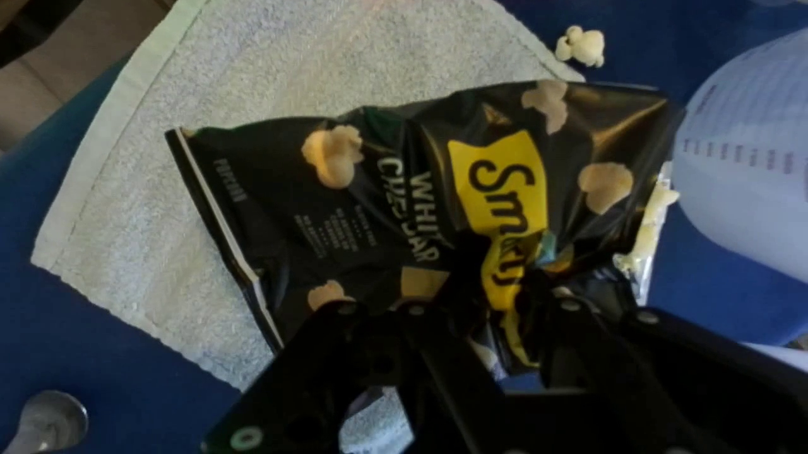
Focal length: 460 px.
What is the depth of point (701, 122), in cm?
21.6
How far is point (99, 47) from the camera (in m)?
0.993
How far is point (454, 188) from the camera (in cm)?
13.1
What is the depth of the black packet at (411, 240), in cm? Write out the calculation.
Physical span ≈ 13.0 cm
Edges: (228, 266), (643, 208)
Apparent span = √((643 - 228)² + (266 - 208)²) = 419 px
Distance from the camera = focal length × physical span / apparent span = 460 × 13.0 / 419 = 14.3 cm
